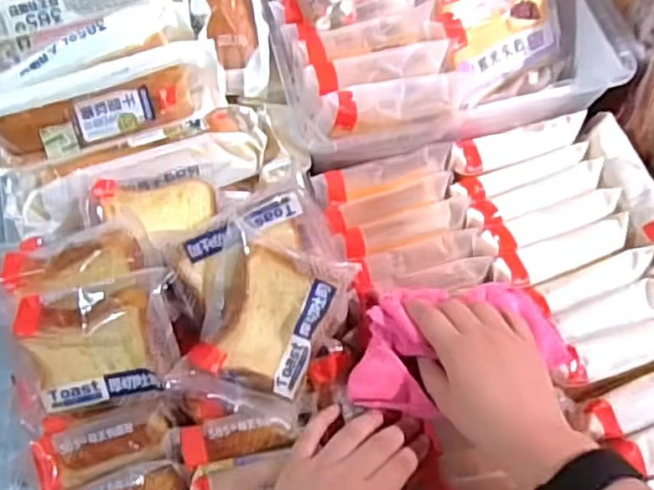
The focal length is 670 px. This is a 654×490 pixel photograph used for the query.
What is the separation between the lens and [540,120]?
0.645 metres

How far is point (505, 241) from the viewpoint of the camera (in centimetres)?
61.1

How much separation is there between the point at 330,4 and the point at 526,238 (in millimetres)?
267

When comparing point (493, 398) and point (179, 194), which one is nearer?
point (493, 398)

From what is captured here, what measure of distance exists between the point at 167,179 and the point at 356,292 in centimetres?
19.6

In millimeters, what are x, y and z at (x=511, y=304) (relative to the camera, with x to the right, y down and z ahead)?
(144, 47, 567)

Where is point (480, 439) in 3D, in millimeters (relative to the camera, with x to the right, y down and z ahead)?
(104, 135, 491)

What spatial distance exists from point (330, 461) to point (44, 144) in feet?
1.210

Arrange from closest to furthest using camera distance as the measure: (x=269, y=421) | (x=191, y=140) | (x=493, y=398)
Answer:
(x=493, y=398), (x=269, y=421), (x=191, y=140)

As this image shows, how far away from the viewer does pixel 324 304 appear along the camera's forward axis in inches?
20.44

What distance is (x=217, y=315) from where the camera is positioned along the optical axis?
52.0cm

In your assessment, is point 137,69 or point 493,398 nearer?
point 493,398

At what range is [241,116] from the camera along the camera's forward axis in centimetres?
62.1

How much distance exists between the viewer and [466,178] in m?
0.633

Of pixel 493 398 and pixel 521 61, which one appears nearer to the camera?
pixel 493 398

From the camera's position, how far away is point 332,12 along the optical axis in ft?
1.958

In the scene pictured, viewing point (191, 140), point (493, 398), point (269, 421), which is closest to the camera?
point (493, 398)

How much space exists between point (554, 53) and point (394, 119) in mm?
194

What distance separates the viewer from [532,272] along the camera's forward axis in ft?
1.983

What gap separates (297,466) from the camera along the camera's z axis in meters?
0.500

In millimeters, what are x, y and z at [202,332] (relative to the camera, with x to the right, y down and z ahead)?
(-100, 70, 528)

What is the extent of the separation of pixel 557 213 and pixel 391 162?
0.149 m

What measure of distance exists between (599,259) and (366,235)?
195 mm
